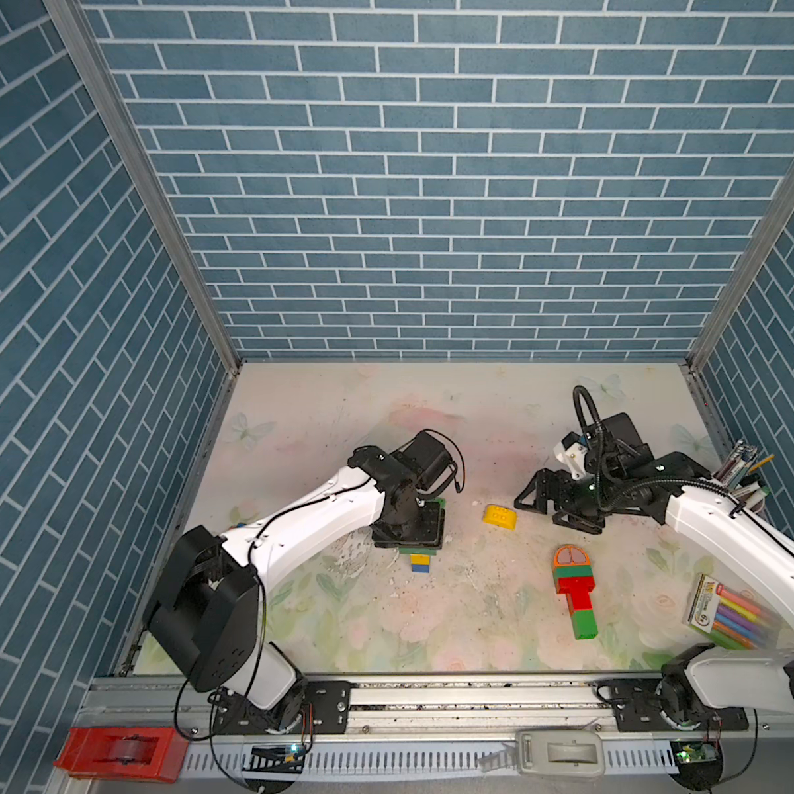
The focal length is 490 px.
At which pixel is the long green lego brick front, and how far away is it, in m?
(568, 572), 0.877 m
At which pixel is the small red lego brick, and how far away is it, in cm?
(579, 595), 84.9 cm
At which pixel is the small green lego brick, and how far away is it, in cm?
(585, 622), 83.0 cm
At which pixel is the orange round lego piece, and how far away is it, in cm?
(566, 555), 88.3 cm
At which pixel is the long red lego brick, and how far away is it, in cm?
(567, 584), 86.8 cm
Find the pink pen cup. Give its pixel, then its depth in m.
(735, 462), 0.852 m
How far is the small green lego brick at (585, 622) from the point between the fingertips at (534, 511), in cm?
21.4
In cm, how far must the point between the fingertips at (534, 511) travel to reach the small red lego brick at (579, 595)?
18.2
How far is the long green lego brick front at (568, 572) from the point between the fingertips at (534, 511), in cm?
15.8
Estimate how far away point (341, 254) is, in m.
1.036
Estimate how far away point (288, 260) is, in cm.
104.8
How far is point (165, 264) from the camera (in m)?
1.002
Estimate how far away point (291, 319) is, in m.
1.179
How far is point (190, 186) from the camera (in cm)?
92.4
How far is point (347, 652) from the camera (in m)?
0.813
